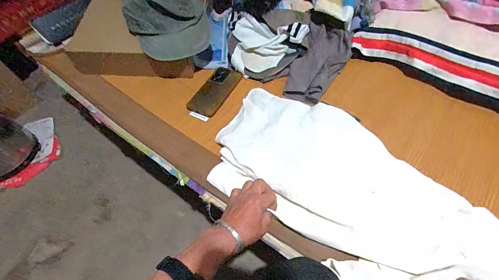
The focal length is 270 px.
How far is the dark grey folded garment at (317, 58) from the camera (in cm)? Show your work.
Opposite edges: (337, 29), (302, 102)
Actual size ≈ 20.9 cm
Apparent size = √((337 − 302)² + (102 − 29)²) = 81 px
Depth = focal length × actual size / apparent size = 270 × 20.9 / 81 = 69.7 cm
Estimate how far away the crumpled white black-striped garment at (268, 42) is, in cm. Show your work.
Opposite edges: (228, 45), (309, 45)
Actual size ≈ 21.5 cm
Apparent size = 309 − 228 = 81 px
Depth = focal length × actual size / apparent size = 270 × 21.5 / 81 = 71.7 cm
